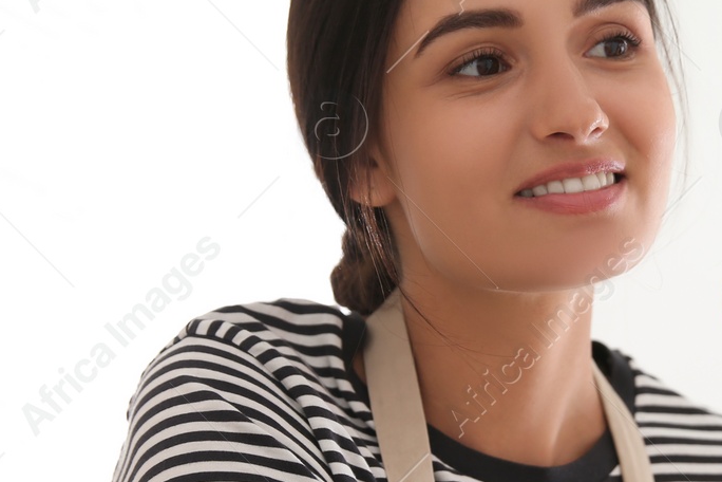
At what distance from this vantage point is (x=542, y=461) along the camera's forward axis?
22.4 inches

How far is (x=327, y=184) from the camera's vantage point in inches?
23.8

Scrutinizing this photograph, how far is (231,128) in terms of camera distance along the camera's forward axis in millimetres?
1400

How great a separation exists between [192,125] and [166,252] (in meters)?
0.16

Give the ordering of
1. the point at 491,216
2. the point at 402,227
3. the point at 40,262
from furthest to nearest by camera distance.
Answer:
1. the point at 40,262
2. the point at 402,227
3. the point at 491,216

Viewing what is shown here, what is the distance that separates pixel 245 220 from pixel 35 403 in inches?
12.3

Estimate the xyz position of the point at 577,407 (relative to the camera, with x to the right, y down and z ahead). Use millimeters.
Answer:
(118, 90, 599)

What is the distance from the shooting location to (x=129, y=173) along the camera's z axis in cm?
137

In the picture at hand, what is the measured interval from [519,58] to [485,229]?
8 centimetres

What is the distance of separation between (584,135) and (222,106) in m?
0.95

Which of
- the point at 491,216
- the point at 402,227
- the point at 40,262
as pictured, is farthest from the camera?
the point at 40,262

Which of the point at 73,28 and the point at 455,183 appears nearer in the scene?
the point at 455,183

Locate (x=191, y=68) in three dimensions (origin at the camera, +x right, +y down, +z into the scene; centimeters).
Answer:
(-19, -20, 140)

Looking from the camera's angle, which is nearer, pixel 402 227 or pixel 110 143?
pixel 402 227

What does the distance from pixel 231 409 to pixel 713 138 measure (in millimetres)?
640

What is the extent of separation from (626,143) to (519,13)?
0.25ft

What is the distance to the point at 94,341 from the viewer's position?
136 cm

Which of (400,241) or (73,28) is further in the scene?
(73,28)

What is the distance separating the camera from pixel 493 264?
51 cm

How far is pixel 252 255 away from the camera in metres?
1.38

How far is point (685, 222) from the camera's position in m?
1.00

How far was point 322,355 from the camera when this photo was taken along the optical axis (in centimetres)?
54

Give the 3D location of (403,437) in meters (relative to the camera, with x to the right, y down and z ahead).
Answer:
(0.02, 0.09, 0.51)
